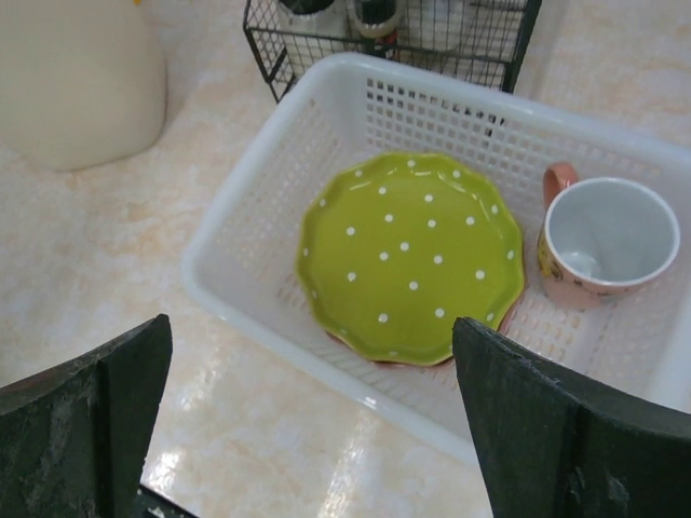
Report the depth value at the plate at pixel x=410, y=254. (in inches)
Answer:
17 inches from the camera.
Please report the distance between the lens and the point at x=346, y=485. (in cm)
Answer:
I'd say 39 centimeters.
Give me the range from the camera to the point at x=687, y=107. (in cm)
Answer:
It's roughly 47 centimeters from the lens.
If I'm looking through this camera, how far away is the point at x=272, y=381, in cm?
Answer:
Estimated at 43 centimeters.
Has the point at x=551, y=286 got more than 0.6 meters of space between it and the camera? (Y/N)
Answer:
N
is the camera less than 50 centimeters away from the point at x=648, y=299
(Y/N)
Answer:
Y
